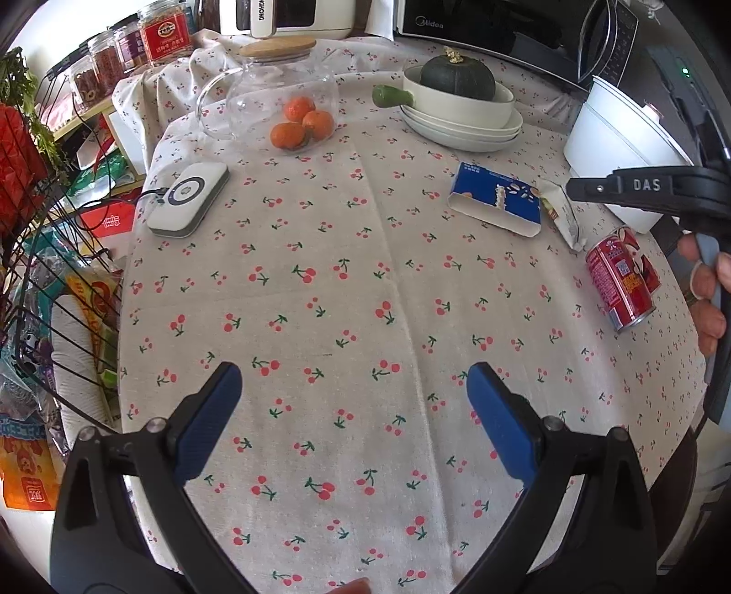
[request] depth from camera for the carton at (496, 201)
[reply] About 22.8 centimeters
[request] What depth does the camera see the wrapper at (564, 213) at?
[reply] About 22.6 centimeters
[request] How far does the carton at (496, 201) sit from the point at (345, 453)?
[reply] About 23.9 centimeters
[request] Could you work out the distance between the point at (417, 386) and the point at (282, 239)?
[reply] About 15.3 centimeters
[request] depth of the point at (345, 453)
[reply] About 14.7 centimeters
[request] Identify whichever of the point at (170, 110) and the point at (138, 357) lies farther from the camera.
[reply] The point at (170, 110)
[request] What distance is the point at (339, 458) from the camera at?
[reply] About 14.5 centimeters
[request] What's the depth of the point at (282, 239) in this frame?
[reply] About 22.3 centimeters
